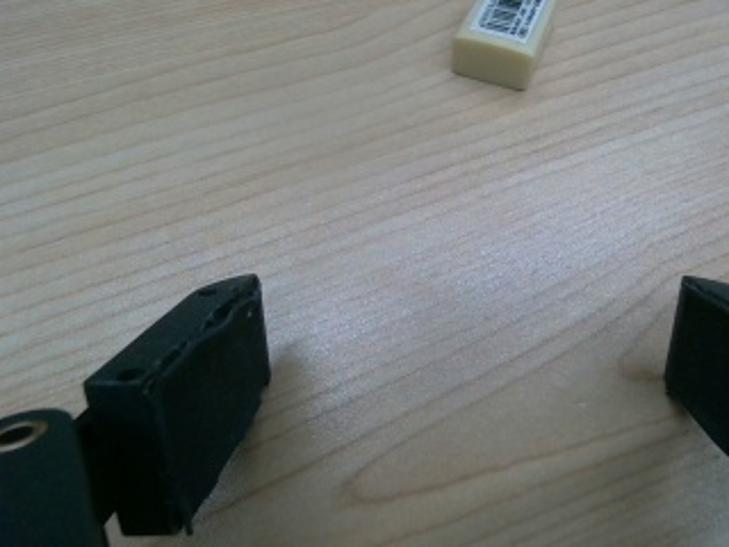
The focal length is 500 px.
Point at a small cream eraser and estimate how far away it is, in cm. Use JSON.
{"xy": [504, 30], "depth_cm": 13.3}
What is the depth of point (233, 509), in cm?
9.1
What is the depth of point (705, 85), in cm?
14.3
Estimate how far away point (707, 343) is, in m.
0.080
